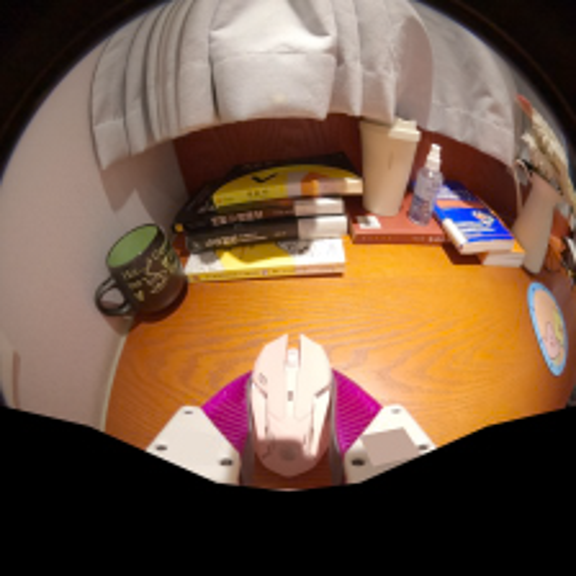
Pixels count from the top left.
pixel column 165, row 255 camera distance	8.9 inches
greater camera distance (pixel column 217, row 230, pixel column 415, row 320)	Pixel column 217, row 230
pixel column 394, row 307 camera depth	9.5 inches
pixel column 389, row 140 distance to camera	8.8 inches
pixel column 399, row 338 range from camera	8.4 inches
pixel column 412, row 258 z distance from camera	11.5 inches
